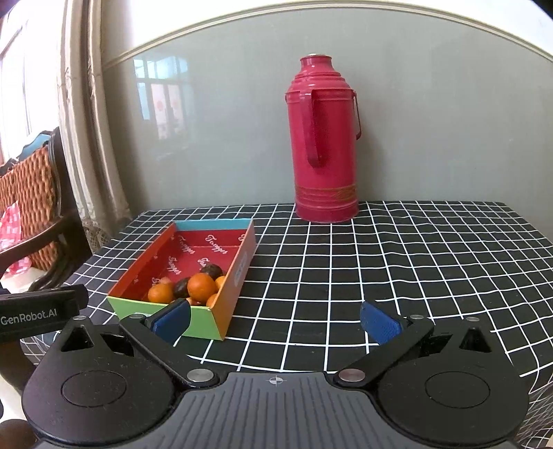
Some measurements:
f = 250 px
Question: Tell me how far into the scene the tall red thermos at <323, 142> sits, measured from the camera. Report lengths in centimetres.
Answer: 46.5

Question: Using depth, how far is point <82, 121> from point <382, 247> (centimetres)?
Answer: 85.3

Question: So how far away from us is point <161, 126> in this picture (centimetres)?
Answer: 65.6

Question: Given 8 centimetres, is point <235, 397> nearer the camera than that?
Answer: Yes

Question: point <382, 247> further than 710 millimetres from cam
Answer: No

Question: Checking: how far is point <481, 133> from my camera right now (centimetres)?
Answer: 49.6

